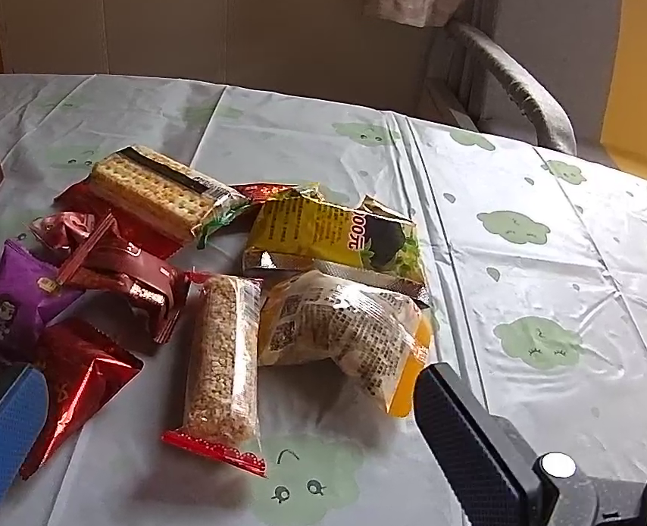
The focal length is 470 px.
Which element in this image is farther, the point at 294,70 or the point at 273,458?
the point at 294,70

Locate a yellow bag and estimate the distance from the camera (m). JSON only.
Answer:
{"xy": [331, 234], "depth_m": 0.271}

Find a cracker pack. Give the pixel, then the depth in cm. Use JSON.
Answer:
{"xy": [157, 189], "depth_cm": 26.6}

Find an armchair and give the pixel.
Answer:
[618,55]

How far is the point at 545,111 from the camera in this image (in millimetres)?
654

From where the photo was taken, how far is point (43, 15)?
112.6cm

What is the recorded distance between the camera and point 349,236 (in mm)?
273

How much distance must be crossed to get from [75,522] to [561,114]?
30.65 inches

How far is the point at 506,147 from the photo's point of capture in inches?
18.74

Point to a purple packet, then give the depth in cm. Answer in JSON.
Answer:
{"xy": [15, 306], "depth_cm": 19.2}

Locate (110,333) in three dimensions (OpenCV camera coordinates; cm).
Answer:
(-10.9, 3.8, 22.1)

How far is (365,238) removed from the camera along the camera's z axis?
0.906 feet

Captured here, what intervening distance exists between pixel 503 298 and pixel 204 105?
0.327m

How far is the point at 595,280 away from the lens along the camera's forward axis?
0.335 meters

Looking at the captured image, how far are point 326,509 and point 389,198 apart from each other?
245mm

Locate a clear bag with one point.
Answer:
[337, 329]

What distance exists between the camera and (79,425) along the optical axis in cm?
17.2

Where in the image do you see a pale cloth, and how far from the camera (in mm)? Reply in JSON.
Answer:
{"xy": [542, 306], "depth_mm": 303}

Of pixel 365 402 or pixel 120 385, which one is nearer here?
pixel 120 385

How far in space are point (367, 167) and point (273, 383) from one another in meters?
0.228

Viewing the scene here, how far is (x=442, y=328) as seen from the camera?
0.273 metres

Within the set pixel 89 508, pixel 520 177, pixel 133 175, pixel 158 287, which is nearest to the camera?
pixel 89 508

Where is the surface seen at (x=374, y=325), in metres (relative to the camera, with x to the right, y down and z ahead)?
(0.025, 0.030, 0.220)
